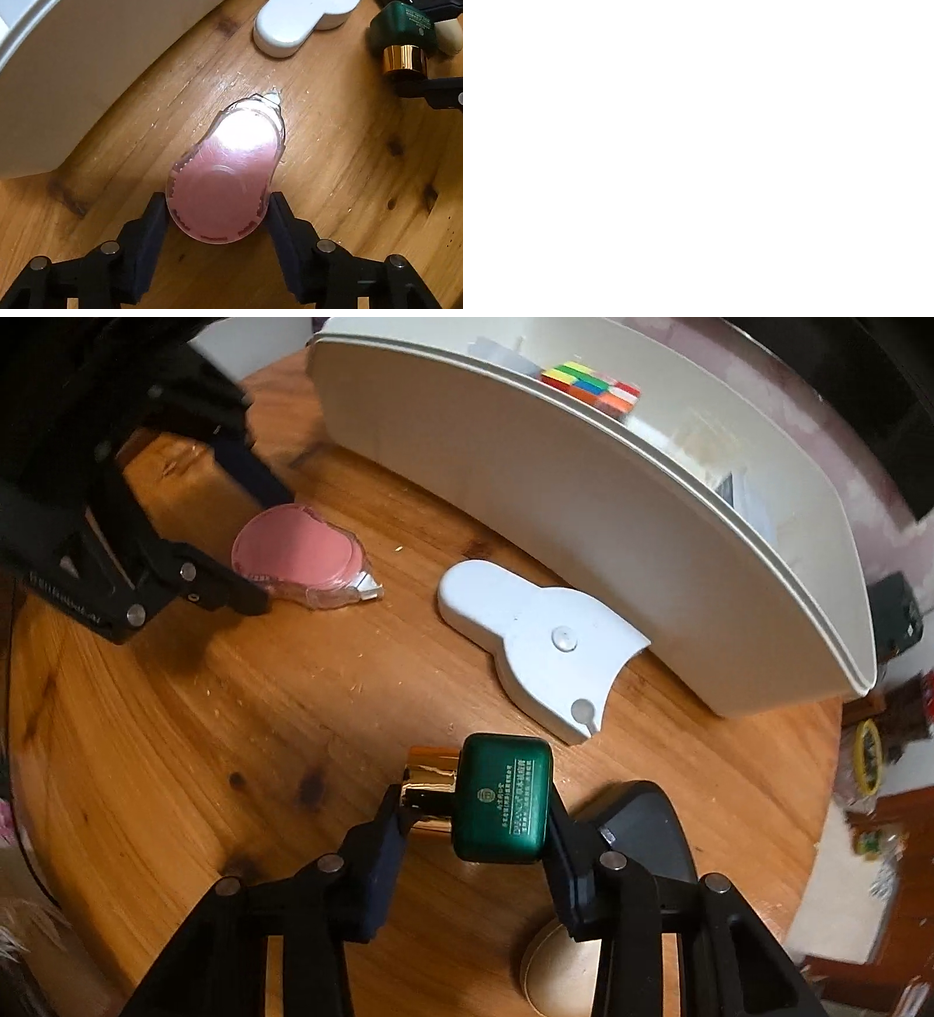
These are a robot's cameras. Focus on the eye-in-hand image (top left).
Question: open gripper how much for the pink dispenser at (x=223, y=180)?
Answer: 4.0 cm.

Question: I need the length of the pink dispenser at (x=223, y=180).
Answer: 7.2 cm.

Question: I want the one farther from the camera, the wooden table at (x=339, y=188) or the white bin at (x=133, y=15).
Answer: The wooden table.

